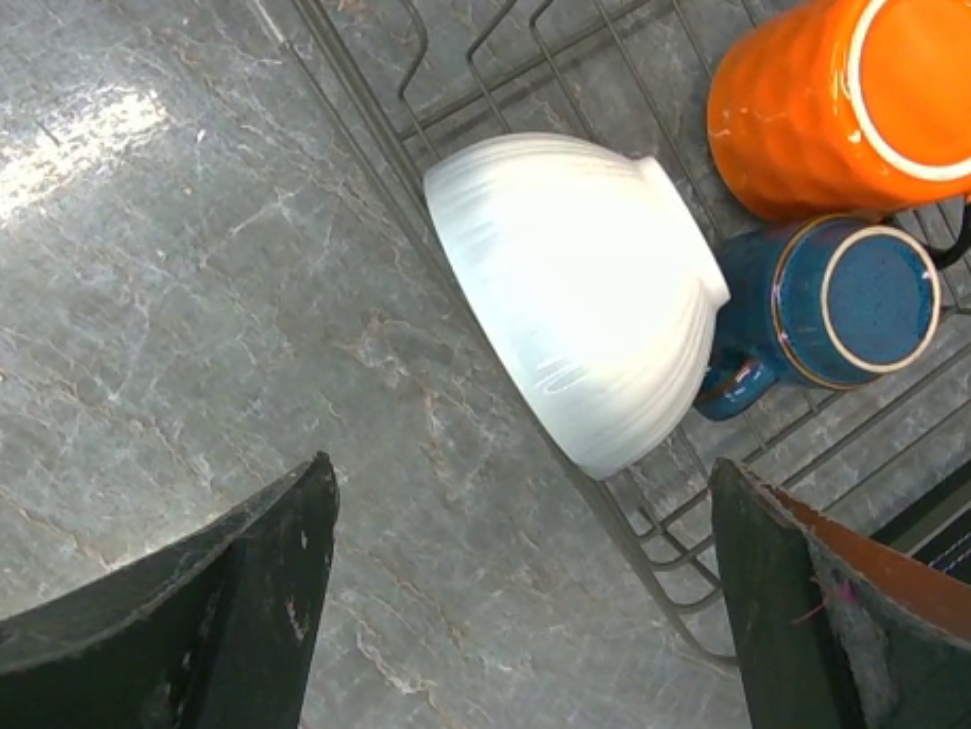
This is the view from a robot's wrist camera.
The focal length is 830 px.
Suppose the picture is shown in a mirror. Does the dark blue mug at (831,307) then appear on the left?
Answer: Yes
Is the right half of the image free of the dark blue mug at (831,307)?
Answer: No
